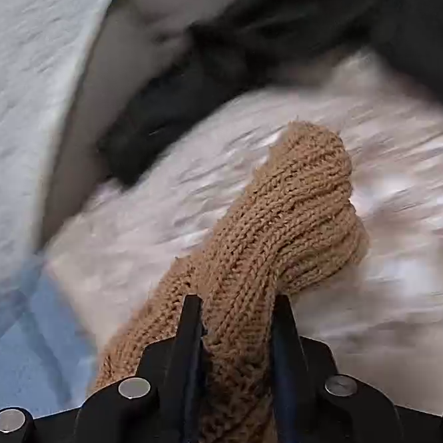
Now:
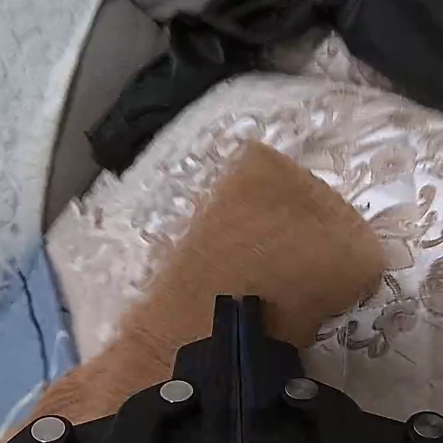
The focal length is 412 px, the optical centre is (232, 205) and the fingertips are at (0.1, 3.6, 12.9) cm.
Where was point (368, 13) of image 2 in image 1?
[407, 33]
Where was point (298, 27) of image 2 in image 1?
[324, 44]
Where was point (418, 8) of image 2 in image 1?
out of view
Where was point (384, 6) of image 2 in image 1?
[423, 28]
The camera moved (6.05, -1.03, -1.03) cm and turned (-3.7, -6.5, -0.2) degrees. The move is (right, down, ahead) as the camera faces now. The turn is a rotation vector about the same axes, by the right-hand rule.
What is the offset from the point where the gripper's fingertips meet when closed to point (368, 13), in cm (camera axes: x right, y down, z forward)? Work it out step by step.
In image 1: (407, 33)
Lens distortion: too large to triangulate
Depth ≈ 25.2 cm
Right of the camera ≈ 9.4 cm
Down from the camera ≈ -13.3 cm
Offset = (right, down, depth) - fingertips = (9.4, -13.3, 25.2) - (0.1, 3.6, 12.9) = (9.3, -16.9, 12.3) cm
Is that point where the fingertips would close? no
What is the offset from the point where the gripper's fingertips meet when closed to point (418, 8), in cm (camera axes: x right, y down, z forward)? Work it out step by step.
In image 1: out of view, so can't triangulate
Depth ≈ 20.2 cm
Right of the camera ≈ 10.8 cm
Down from the camera ≈ -11.5 cm
Offset = (right, down, depth) - fingertips = (10.8, -11.5, 20.2) - (0.1, 3.6, 12.9) = (10.7, -15.1, 7.3) cm
Is that point where the fingertips would close? no
